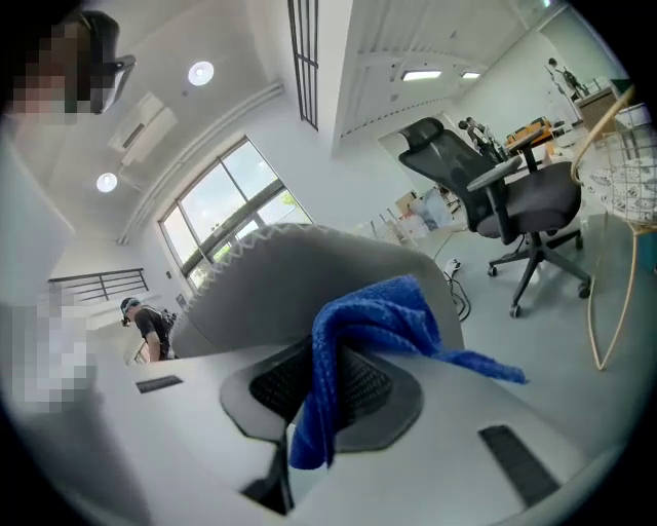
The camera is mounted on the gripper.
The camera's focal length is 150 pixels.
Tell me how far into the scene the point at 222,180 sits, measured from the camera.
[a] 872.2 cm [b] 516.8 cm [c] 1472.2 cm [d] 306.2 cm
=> d
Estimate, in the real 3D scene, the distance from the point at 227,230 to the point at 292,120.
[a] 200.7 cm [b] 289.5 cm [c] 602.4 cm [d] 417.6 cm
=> b
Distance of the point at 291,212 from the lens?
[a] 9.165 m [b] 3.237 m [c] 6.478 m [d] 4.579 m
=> b
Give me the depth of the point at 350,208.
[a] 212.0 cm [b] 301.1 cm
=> b
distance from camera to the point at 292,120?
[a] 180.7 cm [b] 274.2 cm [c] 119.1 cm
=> b
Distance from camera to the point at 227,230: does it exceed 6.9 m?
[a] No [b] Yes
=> a
